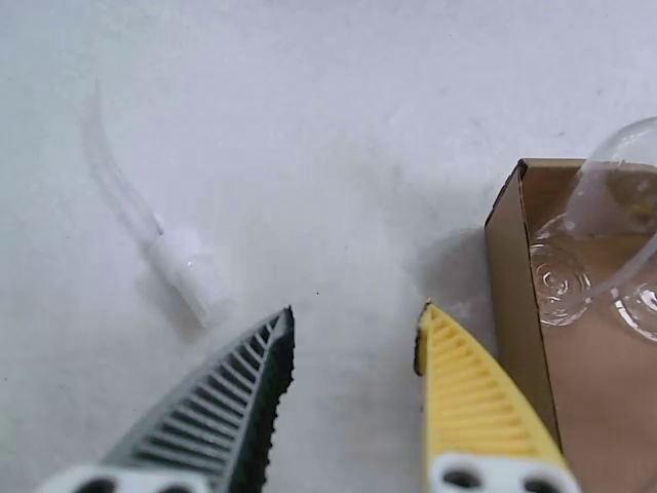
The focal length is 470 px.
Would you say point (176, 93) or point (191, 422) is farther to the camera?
point (176, 93)

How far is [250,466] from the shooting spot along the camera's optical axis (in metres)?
0.087

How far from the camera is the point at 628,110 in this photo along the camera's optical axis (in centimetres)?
24.2

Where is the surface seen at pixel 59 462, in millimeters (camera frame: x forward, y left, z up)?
(168, 93, -79)

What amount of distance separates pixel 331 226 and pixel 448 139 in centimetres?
7.7

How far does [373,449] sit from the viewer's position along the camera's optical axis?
0.566 ft

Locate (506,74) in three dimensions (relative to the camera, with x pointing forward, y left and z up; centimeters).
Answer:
(24.9, -9.9, 8.9)

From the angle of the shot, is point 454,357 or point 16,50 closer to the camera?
point 454,357

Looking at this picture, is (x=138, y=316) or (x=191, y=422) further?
(x=138, y=316)

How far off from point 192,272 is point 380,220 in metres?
0.086

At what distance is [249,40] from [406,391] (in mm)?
194

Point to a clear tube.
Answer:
(183,269)

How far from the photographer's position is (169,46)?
0.247 meters

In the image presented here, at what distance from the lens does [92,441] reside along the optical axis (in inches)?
6.73

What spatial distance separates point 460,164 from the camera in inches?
8.89

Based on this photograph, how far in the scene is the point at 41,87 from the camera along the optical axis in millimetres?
234

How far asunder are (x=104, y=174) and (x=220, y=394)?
0.512ft

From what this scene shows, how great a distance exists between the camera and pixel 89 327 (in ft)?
0.615
